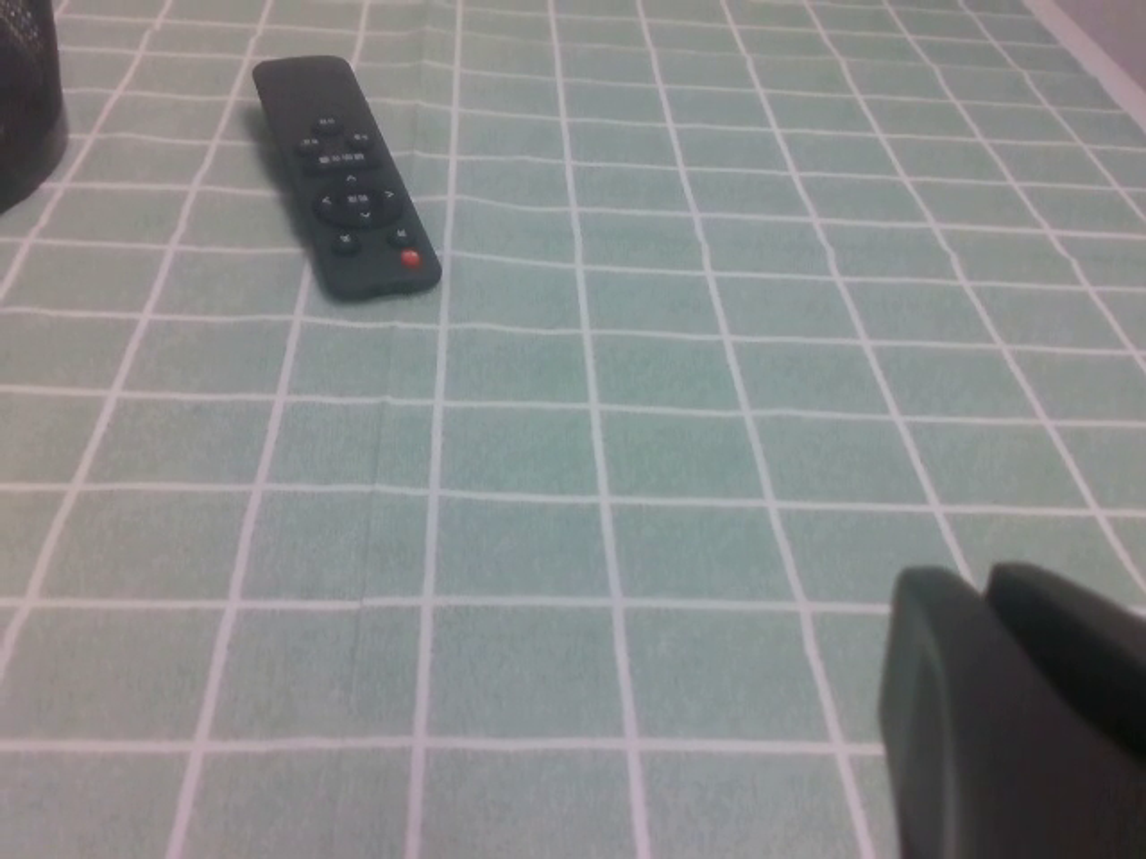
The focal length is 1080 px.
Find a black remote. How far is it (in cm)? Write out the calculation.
Location: (342, 176)
Edges: (294, 192), (393, 160)
Size in pixels = √((393 − 294)² + (192 − 160)²) = 104 px
Physical size ≈ 4.2 cm
Distance from the camera = focal length × physical size ÷ size in pixels = 1080 × 4.2 ÷ 104 = 43.6 cm
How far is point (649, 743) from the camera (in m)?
0.263
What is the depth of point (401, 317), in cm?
38.2
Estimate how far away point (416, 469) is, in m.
0.326
